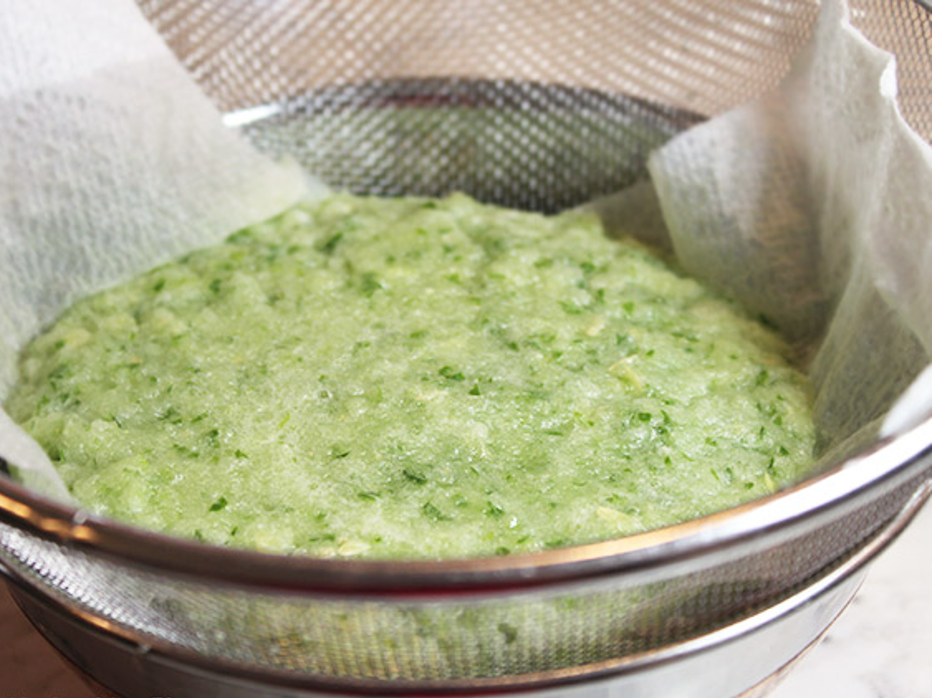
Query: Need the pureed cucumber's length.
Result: ~15.5 cm
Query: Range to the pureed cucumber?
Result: ~31.8 cm
